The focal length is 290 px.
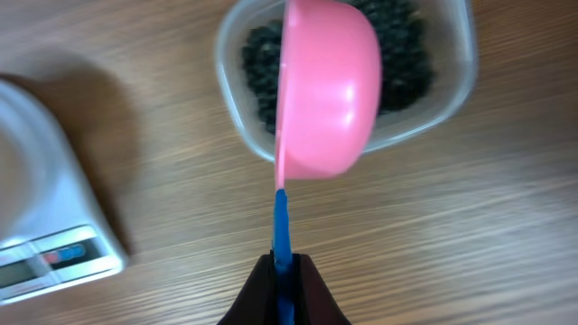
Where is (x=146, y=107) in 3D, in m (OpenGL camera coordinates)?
(-0.130, 0.050, -0.272)

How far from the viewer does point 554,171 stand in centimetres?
27.3

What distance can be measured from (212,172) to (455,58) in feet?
0.721

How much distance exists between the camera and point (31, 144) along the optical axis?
24.5 cm

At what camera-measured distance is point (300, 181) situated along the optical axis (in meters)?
0.283

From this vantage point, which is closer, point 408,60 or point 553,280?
point 408,60

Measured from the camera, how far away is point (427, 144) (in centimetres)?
27.2

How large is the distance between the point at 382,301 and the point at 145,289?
257 mm

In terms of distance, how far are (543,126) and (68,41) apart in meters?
0.437

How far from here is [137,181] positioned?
289 millimetres

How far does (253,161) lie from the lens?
0.920ft

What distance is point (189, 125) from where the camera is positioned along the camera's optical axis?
0.274 metres

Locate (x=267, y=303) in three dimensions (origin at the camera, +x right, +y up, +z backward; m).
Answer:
(-0.004, -0.031, -0.063)

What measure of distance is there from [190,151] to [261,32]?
0.132m

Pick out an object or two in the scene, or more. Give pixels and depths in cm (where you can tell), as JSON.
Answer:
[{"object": "scoop", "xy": [326, 99]}, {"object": "tub", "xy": [442, 117], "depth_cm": 19.3}]

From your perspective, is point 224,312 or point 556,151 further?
point 224,312

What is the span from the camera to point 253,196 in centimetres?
28.8
